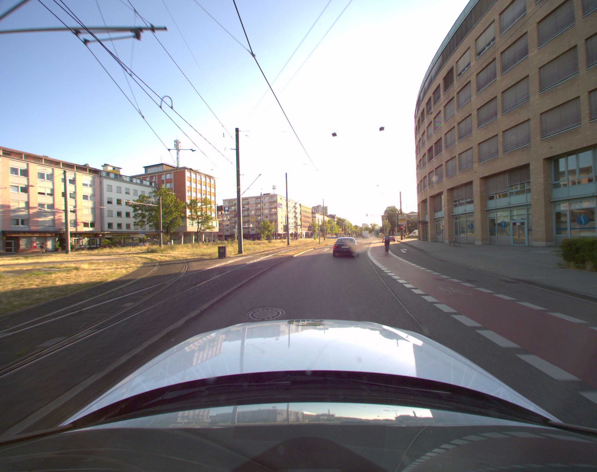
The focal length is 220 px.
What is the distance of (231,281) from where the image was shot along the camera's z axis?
24.7 ft

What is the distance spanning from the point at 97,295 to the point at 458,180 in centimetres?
3207

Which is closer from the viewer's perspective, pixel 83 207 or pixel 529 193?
pixel 529 193

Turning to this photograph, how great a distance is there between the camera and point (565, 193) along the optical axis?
16.5m

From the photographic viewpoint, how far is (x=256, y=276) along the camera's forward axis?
821 cm

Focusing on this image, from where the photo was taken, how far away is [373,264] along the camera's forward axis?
1211cm

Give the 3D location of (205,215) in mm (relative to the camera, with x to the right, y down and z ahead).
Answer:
(-27514, -5337, 63375)

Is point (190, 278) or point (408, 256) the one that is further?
point (408, 256)

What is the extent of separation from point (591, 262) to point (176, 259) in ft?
72.0

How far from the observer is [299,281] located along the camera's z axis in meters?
7.65

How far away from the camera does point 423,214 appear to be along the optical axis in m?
38.9

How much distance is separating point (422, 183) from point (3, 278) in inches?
1767

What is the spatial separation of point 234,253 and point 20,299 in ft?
51.2

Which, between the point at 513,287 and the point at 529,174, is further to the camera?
the point at 529,174

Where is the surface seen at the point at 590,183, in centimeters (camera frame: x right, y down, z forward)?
(1963, -343, 1524)

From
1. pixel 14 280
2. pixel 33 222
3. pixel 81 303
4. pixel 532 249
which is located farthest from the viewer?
pixel 33 222

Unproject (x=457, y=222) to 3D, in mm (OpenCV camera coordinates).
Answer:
(19357, -1458, 28024)

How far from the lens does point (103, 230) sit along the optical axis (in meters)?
51.3

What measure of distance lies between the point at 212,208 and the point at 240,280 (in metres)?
64.8

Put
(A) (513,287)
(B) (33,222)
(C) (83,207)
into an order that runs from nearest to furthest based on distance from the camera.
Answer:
(A) (513,287), (B) (33,222), (C) (83,207)

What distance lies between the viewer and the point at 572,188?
1615 centimetres

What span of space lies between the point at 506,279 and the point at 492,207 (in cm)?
1934

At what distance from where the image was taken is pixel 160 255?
22900 millimetres
